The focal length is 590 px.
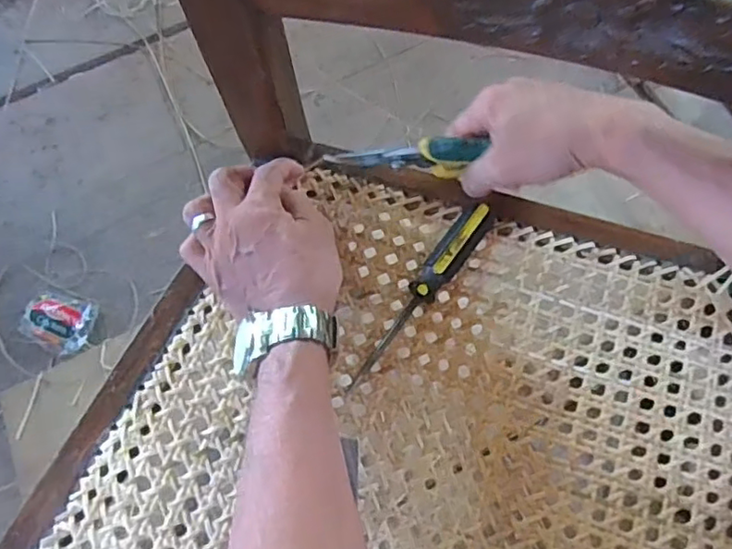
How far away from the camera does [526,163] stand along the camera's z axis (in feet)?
1.25

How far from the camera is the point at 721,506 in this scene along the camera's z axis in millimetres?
385

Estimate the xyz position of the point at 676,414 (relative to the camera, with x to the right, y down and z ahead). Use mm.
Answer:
(209, 92, 405)

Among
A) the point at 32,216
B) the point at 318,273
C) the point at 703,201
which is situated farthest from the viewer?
the point at 32,216

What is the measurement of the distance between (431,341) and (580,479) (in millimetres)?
130

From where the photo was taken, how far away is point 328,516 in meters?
0.32

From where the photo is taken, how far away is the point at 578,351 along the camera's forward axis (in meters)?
0.42

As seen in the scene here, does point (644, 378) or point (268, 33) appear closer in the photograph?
point (268, 33)

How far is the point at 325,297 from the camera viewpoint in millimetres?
399

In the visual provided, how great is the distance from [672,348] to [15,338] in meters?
0.88

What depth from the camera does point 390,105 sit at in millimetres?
1043

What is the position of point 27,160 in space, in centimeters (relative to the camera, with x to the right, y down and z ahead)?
(-58.0, -20.1, 103.1)

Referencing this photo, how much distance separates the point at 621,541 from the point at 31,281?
88.2 centimetres

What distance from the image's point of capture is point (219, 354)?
0.44 m

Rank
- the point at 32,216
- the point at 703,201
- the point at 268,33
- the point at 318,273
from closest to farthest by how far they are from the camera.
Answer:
1. the point at 703,201
2. the point at 268,33
3. the point at 318,273
4. the point at 32,216

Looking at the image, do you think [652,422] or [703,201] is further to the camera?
[652,422]

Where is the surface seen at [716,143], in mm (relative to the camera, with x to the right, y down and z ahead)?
(199, -74, 321)

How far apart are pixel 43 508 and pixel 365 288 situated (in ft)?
0.82

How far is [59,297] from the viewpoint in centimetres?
92.6

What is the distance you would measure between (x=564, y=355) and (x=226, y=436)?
23.8 cm

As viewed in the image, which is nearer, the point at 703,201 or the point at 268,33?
the point at 703,201

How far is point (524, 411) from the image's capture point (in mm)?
412

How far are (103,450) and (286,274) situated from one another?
169mm
